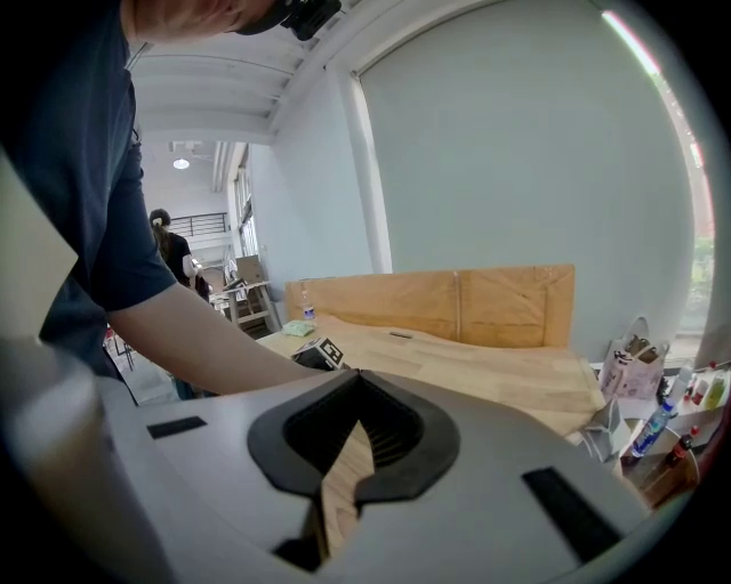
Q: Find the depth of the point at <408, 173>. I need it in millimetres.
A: Roughly 828 mm.
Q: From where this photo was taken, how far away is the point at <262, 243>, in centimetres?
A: Close to 237.6 cm.
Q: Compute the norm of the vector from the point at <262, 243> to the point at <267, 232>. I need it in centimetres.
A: Straight line: 38.8 cm.
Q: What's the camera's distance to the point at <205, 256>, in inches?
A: The point at <205, 256> sits about 181.8 in away.
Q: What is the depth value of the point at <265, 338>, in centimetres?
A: Its depth is about 95.4 cm.
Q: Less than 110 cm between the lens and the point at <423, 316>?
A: yes
